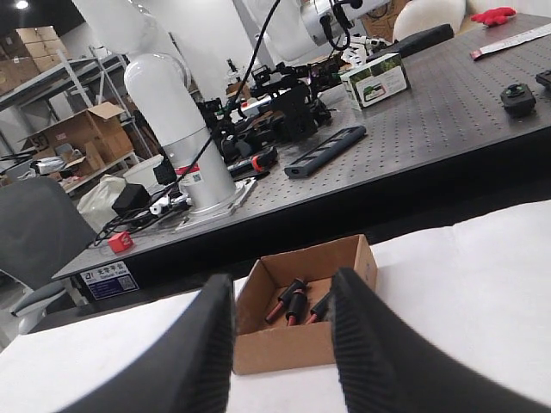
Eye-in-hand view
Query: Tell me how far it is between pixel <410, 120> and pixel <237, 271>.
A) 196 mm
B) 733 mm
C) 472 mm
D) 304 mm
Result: C
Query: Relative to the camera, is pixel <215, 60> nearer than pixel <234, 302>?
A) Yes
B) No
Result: B
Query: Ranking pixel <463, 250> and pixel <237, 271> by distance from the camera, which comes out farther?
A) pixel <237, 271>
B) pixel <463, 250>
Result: A
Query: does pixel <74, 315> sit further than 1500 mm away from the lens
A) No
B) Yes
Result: A
